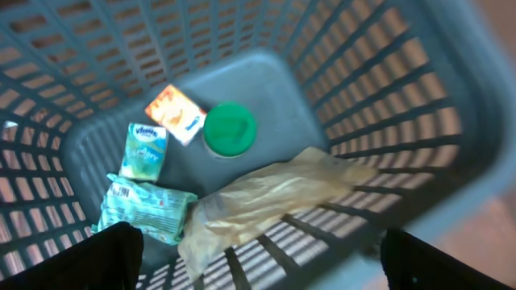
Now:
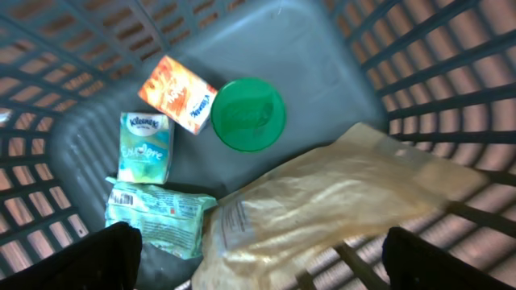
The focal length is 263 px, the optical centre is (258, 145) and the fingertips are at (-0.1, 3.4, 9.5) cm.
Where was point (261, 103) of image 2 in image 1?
[240, 121]
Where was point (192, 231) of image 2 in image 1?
[177, 218]
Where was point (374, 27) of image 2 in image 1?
[318, 80]
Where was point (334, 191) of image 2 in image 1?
[288, 184]
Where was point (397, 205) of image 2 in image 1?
[327, 189]
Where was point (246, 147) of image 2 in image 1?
[226, 150]
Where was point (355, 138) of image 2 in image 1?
[307, 156]
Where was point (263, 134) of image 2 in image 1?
[239, 142]
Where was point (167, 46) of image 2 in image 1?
[171, 78]
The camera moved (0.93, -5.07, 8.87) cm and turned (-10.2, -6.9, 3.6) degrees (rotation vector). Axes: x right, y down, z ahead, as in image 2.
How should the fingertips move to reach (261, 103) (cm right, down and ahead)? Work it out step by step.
Match in image 1: (240, 121)
Lens distortion: small
With the camera's turn undone = (240, 121) rotated by (10.2, 6.9, -3.6) degrees = (269, 73)
Shift in y = 73 − 103 = -30 px
Pixels from centre = 73 − 145 = -72 px
Depth = (focal length × move down − pixels from centre × move ahead) ÷ shift = (263 × (-5.07) − (-72) × 8.87) ÷ (-30) = (-1333.41 − (-638.64)) ÷ (-30) = -694.77 ÷ (-30) = 23.2 cm
Right of the camera = (x − centre x) × depth ÷ focal length = (261 − 258) × 23.2 ÷ 263 = 0.3 cm
Down from the camera = (y − centre y) × depth ÷ focal length = (103 − 145) × 23.2 ÷ 263 = -3.7 cm
From the fingertips = (right, down, depth) − fingertips = (0.3, -3.7, 23.2) − (-0.1, 3.4, 9.5) = (0.4, -7.1, 13.7) cm
If I closed now, would that point be between the fingertips? no
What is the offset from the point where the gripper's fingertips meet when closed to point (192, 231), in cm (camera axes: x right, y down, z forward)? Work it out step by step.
Match in image 1: (177, 218)
Lens distortion: small
With the camera's turn undone = (177, 218) rotated by (10.2, 6.9, -3.6) degrees = (216, 172)
Shift in y = 172 − 231 = -59 px
Pixels from centre = 172 − 145 = 27 px
Depth = (focal length × move down − pixels from centre × move ahead) ÷ shift = (263 × (-5.07) − 27 × 8.87) ÷ (-59) = (-1333.41 − 239.49) ÷ (-59) = -1572.9 ÷ (-59) = 26.7 cm
Right of the camera ≈ -6.8 cm
Down from the camera ≈ 8.8 cm
From the fingertips = (right, down, depth) − fingertips = (-6.8, 8.8, 26.7) − (-0.1, 3.4, 9.5) = (-6.7, 5.4, 17.2) cm
If I closed now, would that point be between the fingertips? no
